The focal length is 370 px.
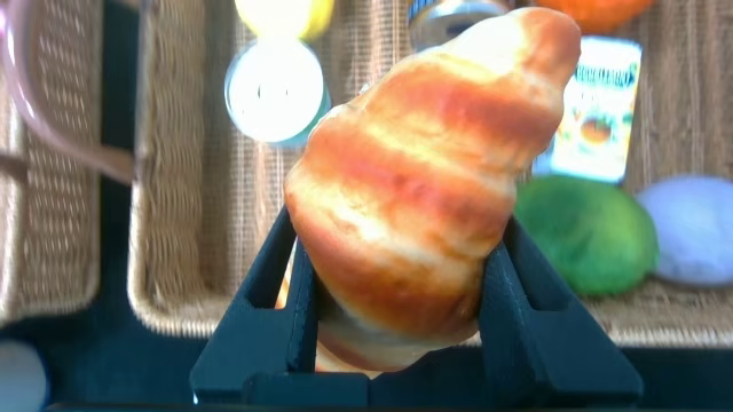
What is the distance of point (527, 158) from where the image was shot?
0.09 meters

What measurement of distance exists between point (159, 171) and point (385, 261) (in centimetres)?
19.9

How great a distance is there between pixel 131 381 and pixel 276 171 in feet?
0.62

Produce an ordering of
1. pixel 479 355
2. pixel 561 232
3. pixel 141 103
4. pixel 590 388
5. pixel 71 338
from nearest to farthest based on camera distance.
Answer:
pixel 590 388 < pixel 561 232 < pixel 141 103 < pixel 479 355 < pixel 71 338

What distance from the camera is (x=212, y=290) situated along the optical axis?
0.27 metres

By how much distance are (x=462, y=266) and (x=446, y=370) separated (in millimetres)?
197

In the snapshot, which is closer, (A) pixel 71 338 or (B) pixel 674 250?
(B) pixel 674 250

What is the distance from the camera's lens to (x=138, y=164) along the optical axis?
21.5 centimetres

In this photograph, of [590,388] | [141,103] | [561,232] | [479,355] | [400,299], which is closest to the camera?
[590,388]

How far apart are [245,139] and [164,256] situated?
102 millimetres

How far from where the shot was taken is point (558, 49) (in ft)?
0.28

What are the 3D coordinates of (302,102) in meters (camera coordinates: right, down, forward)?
(-0.038, -0.068, 0.235)

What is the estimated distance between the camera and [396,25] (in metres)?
0.27

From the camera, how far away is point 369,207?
0.269 feet

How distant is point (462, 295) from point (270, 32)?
0.702 feet

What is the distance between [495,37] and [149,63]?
0.700 feet

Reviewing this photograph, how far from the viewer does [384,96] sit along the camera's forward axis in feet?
0.29

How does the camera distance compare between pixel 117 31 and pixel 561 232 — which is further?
pixel 117 31

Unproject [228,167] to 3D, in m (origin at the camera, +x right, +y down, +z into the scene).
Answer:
(-0.100, -0.032, 0.276)

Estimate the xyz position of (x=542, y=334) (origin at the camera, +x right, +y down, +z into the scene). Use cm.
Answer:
(3.4, 2.4, 7.0)

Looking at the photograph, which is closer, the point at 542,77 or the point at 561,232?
the point at 542,77

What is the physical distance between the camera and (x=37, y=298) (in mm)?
237

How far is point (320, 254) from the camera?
85 millimetres
